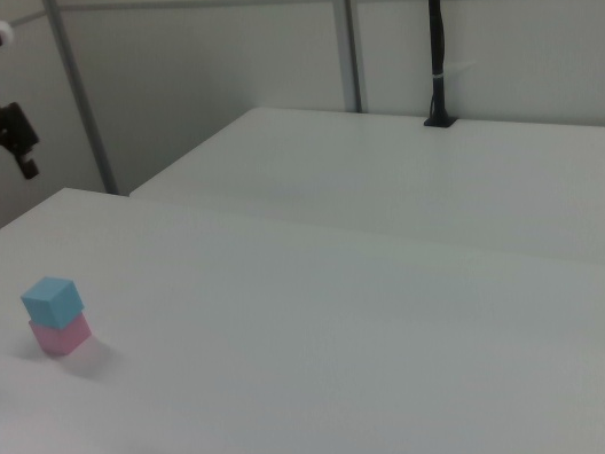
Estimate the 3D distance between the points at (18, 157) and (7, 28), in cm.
16.6
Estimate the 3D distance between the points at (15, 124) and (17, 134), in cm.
1.3
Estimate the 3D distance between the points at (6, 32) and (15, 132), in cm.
12.4
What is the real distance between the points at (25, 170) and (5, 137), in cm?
5.0
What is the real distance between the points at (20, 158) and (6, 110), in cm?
7.0
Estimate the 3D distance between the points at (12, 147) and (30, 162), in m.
0.03
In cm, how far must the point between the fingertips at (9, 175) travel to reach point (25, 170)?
5.2
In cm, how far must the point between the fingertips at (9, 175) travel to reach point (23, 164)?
5.5
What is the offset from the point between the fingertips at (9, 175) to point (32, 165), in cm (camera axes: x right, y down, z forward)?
4.7, -1.0, -3.3
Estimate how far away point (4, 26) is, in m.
0.88
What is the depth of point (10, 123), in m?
0.90
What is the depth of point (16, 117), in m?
0.91
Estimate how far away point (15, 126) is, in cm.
90.9
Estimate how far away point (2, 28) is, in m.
0.88
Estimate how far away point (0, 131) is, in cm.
93.8
